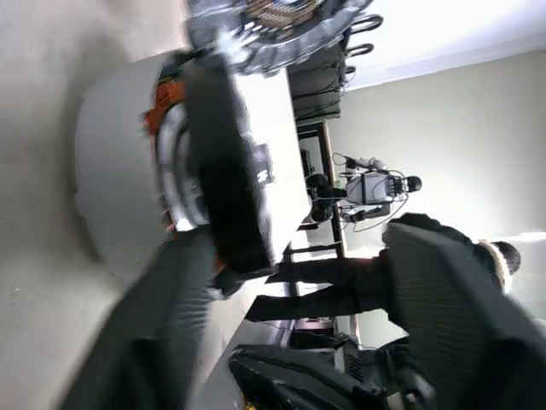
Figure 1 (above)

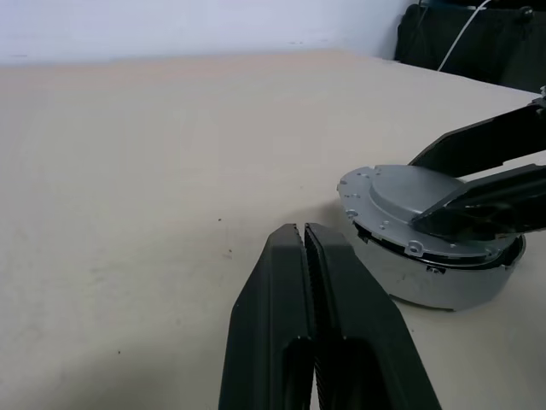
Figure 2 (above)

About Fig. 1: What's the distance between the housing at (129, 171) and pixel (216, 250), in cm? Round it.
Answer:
4 cm
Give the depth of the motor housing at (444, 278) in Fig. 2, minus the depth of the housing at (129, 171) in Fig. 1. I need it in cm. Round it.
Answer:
5 cm
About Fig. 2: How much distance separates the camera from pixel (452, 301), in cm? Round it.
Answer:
16 cm
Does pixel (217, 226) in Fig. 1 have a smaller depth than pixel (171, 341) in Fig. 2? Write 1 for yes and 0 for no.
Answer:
1
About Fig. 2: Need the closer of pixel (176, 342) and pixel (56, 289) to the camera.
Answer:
pixel (176, 342)
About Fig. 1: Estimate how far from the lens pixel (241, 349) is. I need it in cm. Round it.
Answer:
14 cm
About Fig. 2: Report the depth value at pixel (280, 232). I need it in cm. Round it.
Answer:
9 cm
